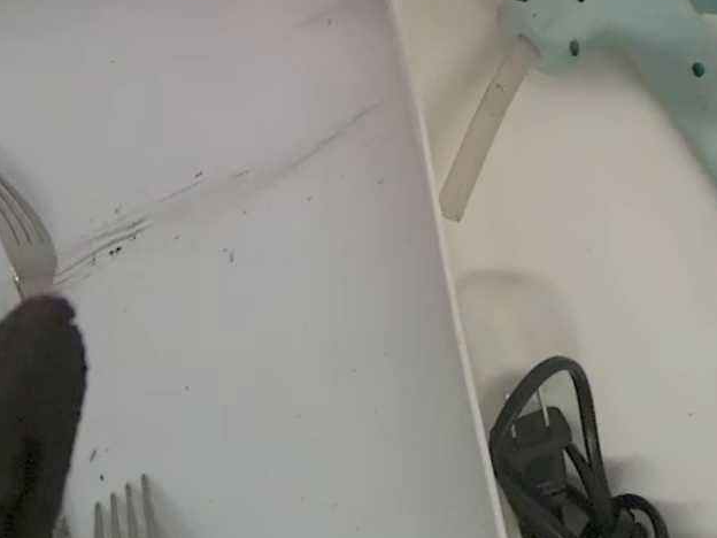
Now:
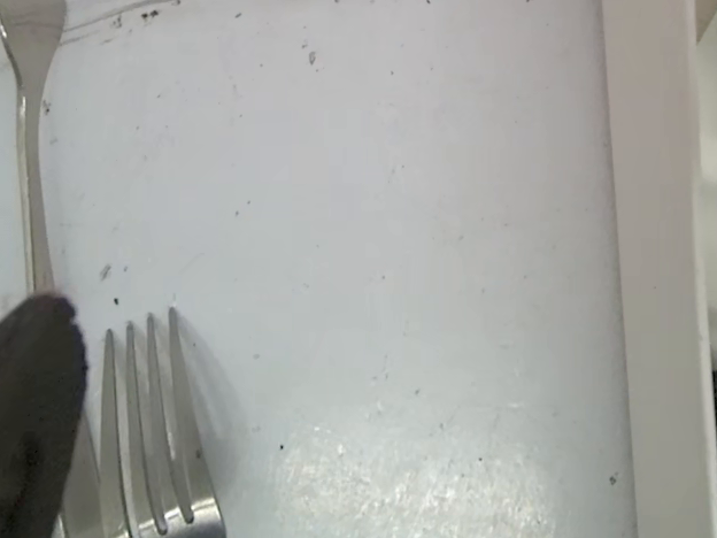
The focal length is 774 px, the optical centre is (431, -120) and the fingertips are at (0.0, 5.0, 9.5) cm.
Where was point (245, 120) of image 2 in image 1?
[187, 314]
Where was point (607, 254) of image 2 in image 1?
[461, 359]
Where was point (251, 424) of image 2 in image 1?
out of view
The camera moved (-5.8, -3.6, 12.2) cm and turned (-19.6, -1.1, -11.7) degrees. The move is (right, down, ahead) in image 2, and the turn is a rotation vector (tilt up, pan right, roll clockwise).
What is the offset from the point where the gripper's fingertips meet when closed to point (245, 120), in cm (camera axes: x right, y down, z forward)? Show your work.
In image 1: (187, 314)
Lens distortion: small, but non-square pixels can throw off triangulation
Depth by eye ≈ 21.8 cm
Right of the camera ≈ -5.3 cm
Down from the camera ≈ 6.3 cm
From the fingertips = (right, down, depth) - fingertips = (-5.3, 6.3, 21.8) - (0.0, 5.0, 9.5) = (-5.3, 1.3, 12.3) cm
Would the fingertips close on that exact spot? no
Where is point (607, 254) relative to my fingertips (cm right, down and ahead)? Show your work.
In image 1: (461, 359)
Lens distortion: small
Without the rotation = (461, 359) rotated by (19.6, 1.1, 11.7) degrees = (411, 46)
Disparity in y = 46 - 254 = -208 px
Pixels from centre = 46 - (-120) = 166 px
Depth = (focal length · move down - pixels from centre · move ahead) / disparity = (774 · (-3.6) - 166 · 12.2) / (-208) = (-2786.4 - 2025.2) / (-208) = -4811.6 / (-208) = 23.1 cm
Right of the camera ≈ 5.2 cm
Down from the camera ≈ 10.5 cm
From the fingertips = (right, down, depth) - fingertips = (5.2, 10.5, 23.1) - (0.0, 5.0, 9.5) = (5.2, 5.5, 13.6) cm
Would the fingertips close on that exact spot? no
